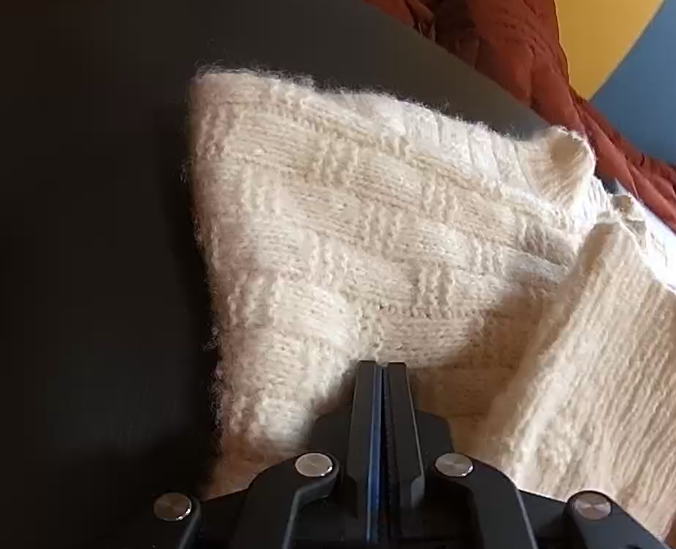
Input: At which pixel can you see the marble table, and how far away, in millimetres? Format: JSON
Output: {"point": null, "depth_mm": null}
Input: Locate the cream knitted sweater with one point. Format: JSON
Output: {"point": [386, 222]}
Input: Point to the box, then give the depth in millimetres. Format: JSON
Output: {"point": null, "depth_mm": null}
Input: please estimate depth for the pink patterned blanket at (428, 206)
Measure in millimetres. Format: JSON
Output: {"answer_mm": null}
